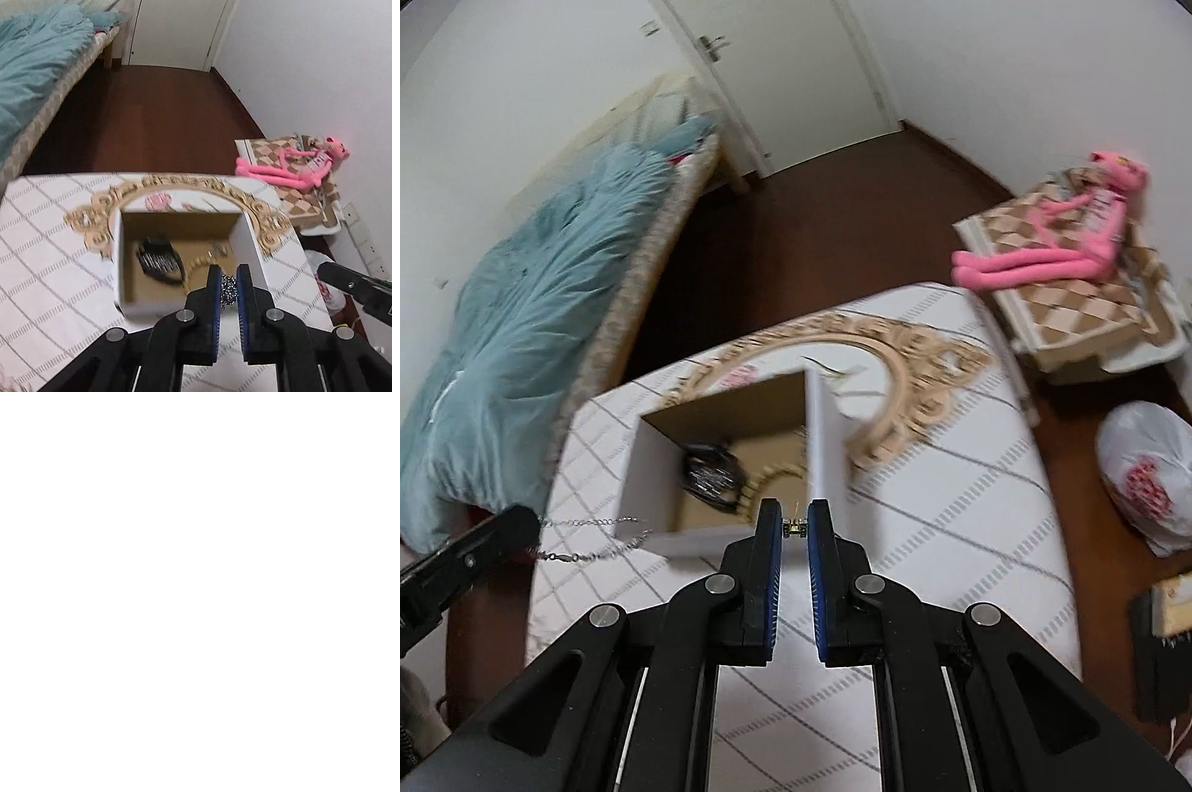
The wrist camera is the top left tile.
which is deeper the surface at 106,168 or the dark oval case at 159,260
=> the surface at 106,168
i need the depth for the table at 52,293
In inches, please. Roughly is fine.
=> 10 in
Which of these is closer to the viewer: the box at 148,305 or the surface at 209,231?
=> the box at 148,305
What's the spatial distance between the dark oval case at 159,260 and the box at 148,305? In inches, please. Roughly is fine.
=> 4 in
